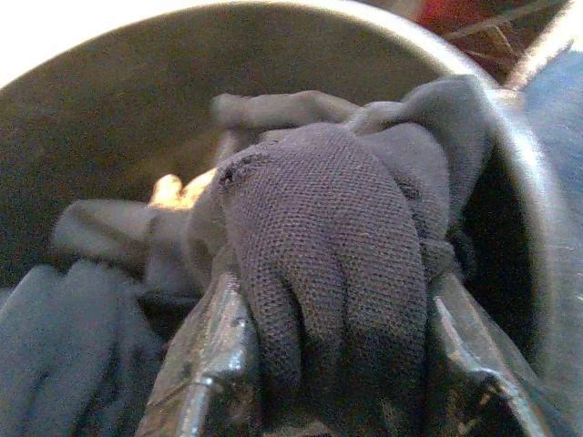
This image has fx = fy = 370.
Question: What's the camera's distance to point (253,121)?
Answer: About 23.2 centimetres

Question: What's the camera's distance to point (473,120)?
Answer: About 10.9 centimetres

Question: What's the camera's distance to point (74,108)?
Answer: About 23.3 centimetres

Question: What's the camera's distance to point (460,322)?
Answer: About 6.2 centimetres

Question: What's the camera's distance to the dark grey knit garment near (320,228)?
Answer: About 6.8 centimetres

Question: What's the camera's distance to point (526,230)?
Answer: About 12.1 centimetres

